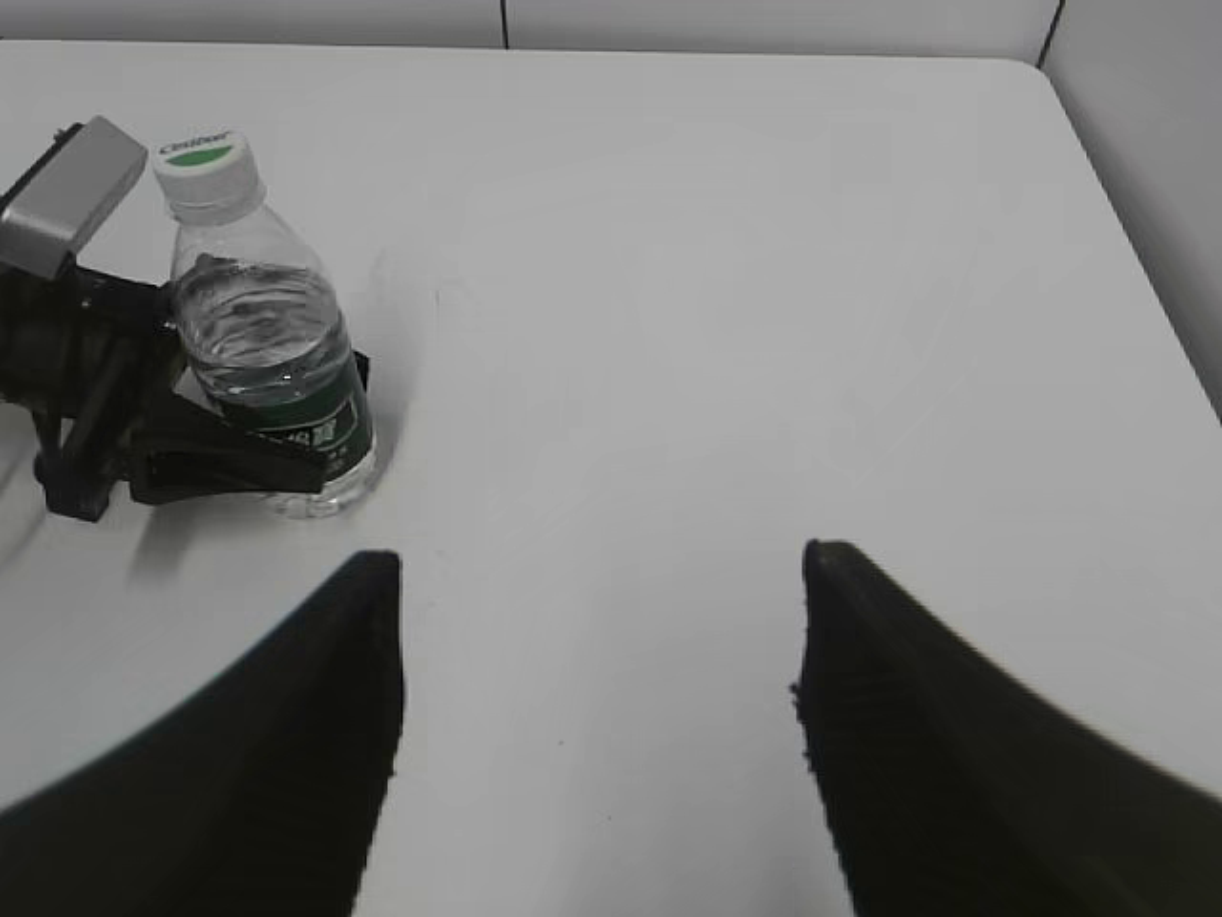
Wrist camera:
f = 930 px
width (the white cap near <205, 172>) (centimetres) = 2.9
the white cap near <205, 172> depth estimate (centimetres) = 29.9
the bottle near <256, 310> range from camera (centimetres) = 33.5
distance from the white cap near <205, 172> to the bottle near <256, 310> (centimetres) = 5.3
